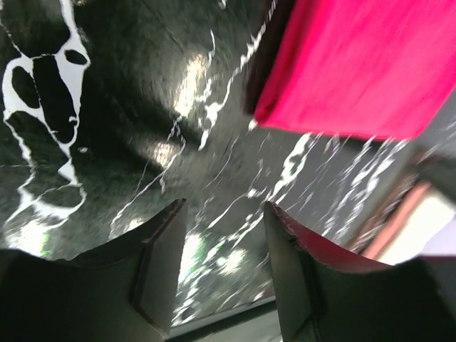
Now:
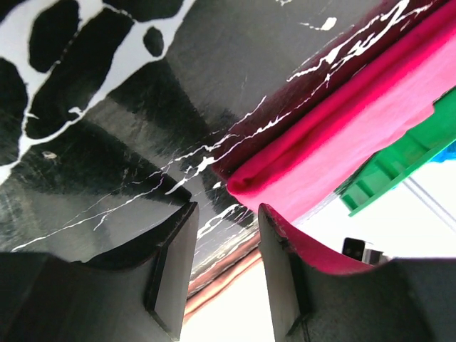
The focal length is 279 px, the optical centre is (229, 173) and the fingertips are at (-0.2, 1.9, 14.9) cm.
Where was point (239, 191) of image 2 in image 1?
[267, 119]
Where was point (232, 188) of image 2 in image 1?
[261, 119]
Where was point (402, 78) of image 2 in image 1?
out of view
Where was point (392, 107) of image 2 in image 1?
out of view
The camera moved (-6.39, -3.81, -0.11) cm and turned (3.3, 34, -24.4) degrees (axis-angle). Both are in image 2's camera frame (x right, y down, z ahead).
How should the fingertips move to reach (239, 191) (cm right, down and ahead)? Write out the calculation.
Same point in image 1: (267, 119)
Lens distortion: small
Without the rotation = (267, 119) rotated by (-3.3, -34, 24.4) degrees = (116, 117)
Disparity in x = 116 - 239 = -123 px
Pixels from centre = 116 - 229 = -113 px
Depth = (focal length × move right - pixels from centre × move ahead) / disparity = (279 × (-6.39) - (-113) × (-0.11)) / (-123) = (-1782.81 - 12.43) / (-123) = -1795.24 / (-123) = 14.6 cm
Right of the camera = (x - centre x) × depth / focal length = (239 - 229) × 14.6 / 279 = 0.5 cm
Down from the camera = (y - centre y) × depth / focal length = (191 - 173) × 14.6 / 279 = 0.9 cm
Offset = (right, down, depth) - fingertips = (0.5, 0.9, 14.6) - (-0.2, 1.9, 14.9) = (0.7, -1.0, -0.3) cm
Between the fingers? maybe
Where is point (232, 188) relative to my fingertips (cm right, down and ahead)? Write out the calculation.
Same point in image 1: (261, 119)
Lens distortion: small
Without the rotation = (261, 119) rotated by (-3.3, -34, 24.4) degrees = (110, 113)
Disparity in x = 110 - 232 = -122 px
Pixels from centre = 110 - 229 = -119 px
Depth = (focal length × move right - pixels from centre × move ahead) / disparity = (279 × (-6.39) - (-119) × (-0.11)) / (-122) = (-1782.81 - 13.09) / (-122) = -1795.9 / (-122) = 14.7 cm
Right of the camera = (x - centre x) × depth / focal length = (232 - 229) × 14.7 / 279 = 0.2 cm
Down from the camera = (y - centre y) × depth / focal length = (188 - 173) × 14.7 / 279 = 0.8 cm
Offset = (right, down, depth) - fingertips = (0.2, 0.8, 14.7) - (-0.2, 1.9, 14.9) = (0.4, -1.1, -0.2) cm
Between the fingers? maybe
